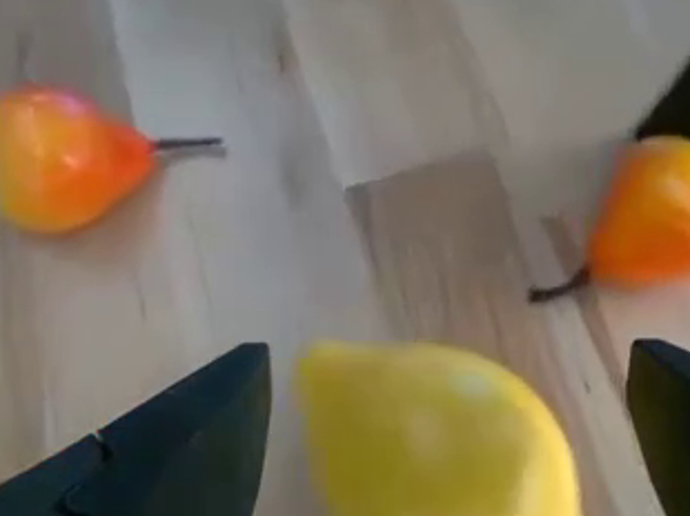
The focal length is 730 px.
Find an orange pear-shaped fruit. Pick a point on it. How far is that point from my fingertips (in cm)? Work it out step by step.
Where the fingertips would meet: at (466, 367), depth ~ 10.9 cm
Orange pear-shaped fruit: at (65, 161), depth ~ 15.2 cm
Forward = object depth - fingertip depth = 15.2 - 10.9 = 4.3 cm
Right of the fingertips ~ -8.0 cm
Down from the fingertips ~ -3.6 cm
Distance = sqrt(forward**2 + right**2 + down**2) = sqrt(4.3**2 + (-8.0)**2 + (-3.6)**2) = 9.8 cm
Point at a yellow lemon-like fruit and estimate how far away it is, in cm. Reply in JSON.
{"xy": [441, 457], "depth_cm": 11.7}
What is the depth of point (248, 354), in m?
0.10
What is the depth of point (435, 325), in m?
0.17
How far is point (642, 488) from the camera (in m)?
0.15
